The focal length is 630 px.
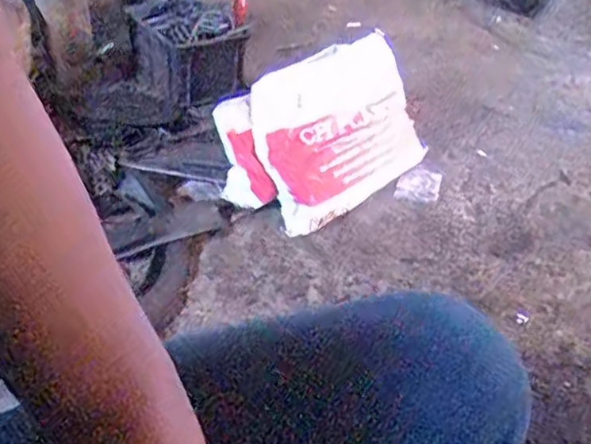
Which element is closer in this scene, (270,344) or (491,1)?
(270,344)

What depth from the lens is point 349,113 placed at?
1.36 meters

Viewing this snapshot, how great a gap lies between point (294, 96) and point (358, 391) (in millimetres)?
641

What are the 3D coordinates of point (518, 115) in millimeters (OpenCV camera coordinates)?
(620, -295, 1745)

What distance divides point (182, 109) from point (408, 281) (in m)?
0.76

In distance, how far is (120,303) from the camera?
307 mm

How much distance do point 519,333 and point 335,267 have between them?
351 millimetres

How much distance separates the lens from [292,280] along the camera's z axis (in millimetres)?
1140

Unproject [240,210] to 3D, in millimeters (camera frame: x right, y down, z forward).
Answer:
(-113, -23, 1292)

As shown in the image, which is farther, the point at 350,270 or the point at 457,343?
the point at 350,270

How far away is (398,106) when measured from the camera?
4.524 ft

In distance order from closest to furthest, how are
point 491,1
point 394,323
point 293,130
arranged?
point 394,323 → point 293,130 → point 491,1

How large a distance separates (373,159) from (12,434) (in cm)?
105.9

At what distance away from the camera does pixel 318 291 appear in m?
1.12

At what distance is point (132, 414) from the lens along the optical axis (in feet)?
1.01

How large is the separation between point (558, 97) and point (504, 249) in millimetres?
741

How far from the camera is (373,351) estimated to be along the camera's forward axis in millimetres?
1033

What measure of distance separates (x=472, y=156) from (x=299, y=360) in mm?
791

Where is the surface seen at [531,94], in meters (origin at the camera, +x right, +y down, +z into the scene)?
(0.684, -0.369, 1.823)

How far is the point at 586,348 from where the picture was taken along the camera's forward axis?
1.07 meters

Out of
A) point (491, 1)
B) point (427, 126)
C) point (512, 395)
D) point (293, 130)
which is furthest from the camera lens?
point (491, 1)

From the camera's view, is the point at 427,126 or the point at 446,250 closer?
the point at 446,250

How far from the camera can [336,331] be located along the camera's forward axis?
105.1cm
